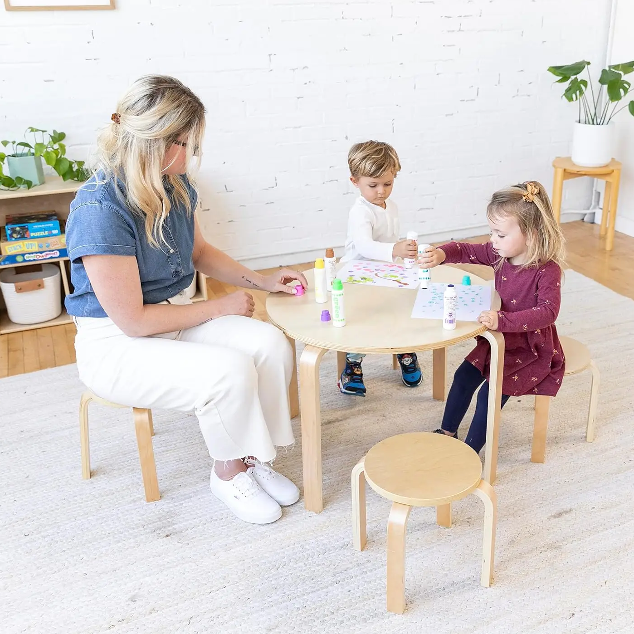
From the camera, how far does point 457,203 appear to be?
3933mm

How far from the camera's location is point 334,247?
3773 millimetres

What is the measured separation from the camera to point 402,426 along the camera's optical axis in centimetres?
222

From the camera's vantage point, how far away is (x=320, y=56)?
3.38 meters

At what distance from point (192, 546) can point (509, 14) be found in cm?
317

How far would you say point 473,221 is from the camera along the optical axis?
4013 millimetres

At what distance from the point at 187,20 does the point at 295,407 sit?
73.9 inches

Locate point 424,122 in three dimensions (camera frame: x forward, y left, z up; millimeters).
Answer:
(3689, -564, 1023)

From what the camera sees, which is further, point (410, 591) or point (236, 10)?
point (236, 10)

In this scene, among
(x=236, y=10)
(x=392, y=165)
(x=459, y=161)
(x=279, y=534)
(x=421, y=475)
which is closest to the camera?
(x=421, y=475)

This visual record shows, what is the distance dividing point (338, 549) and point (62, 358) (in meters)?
1.55

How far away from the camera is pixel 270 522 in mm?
1813

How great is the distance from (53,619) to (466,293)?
128 centimetres

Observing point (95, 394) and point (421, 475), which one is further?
point (95, 394)

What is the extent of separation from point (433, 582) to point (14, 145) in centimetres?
244

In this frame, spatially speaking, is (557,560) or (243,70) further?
(243,70)

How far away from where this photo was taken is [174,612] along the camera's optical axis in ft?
5.08

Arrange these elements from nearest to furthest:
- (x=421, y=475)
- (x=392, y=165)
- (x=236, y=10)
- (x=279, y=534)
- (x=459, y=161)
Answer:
(x=421, y=475), (x=279, y=534), (x=392, y=165), (x=236, y=10), (x=459, y=161)

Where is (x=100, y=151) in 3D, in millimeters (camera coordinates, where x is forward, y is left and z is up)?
(1696, 522, 401)

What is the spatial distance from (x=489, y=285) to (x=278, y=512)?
2.78 ft

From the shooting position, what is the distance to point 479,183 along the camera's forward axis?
393cm

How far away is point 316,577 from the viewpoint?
1.64 meters

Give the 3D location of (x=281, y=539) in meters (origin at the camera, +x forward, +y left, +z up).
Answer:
(1.76, 0.09, -0.55)
